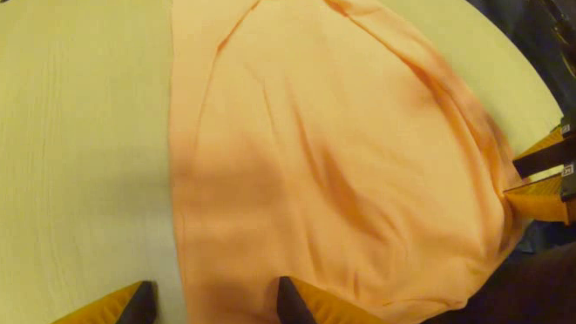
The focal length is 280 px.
Camera distance of pixel 293,13?
(A) 44.6 centimetres
(B) 25.3 centimetres
B

i need the depth for pixel 30,30
(A) 33.0 centimetres
(B) 20.3 centimetres
B

Guess how far pixel 93,30 is from the lens.
(A) 42.0 centimetres
(B) 20.8 centimetres
B

Estimate depth: pixel 149,24.
(A) 21.9 centimetres
(B) 45.8 centimetres
A

Work out how far pixel 89,188 is from the camera's viewpoint.
(A) 14.2 centimetres
(B) 8.4 centimetres
A

What's the straight distance from pixel 30,30 over to pixel 293,13?
(A) 9.3 centimetres
(B) 17.6 centimetres
(C) 4.9 centimetres
(D) 33.3 centimetres
D

Checking: how far is pixel 390,177 from my camera right now?
(A) 18.8 centimetres
(B) 38.8 centimetres
A

